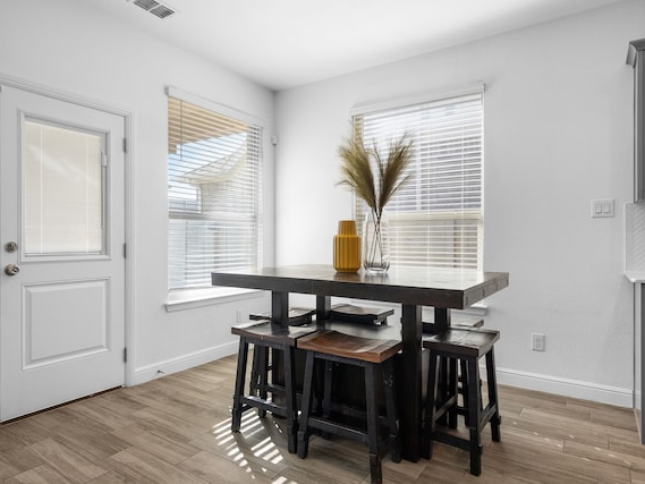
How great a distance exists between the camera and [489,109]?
338 cm

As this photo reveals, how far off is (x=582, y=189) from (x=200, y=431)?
116 inches

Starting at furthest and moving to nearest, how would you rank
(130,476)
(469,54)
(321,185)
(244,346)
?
(321,185), (469,54), (244,346), (130,476)

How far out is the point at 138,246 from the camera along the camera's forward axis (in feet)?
10.7

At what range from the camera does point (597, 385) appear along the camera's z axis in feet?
9.80

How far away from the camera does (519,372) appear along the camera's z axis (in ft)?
10.7

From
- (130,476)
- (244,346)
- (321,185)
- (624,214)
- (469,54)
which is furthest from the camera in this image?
(321,185)

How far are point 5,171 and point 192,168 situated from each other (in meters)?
1.46

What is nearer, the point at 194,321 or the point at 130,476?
the point at 130,476

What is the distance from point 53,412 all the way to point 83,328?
54 cm

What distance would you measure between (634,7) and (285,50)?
2489 millimetres

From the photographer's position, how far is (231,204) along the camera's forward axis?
4.14 meters

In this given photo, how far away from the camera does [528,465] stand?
6.95ft

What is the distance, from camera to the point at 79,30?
2842 mm

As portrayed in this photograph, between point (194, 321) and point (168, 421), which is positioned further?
point (194, 321)

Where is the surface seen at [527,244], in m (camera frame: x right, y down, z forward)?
(1.52, 0.02, 3.23)

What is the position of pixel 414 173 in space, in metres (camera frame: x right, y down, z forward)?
(0.79, -0.59, 3.75)

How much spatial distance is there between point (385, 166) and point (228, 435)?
1730 mm

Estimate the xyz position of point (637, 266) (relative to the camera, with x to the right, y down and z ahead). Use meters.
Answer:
(2.06, 0.16, 2.86)

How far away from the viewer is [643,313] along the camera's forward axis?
240cm

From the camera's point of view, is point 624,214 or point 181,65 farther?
point 181,65

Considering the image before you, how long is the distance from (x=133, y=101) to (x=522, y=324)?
337 cm

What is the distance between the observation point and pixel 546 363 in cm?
317
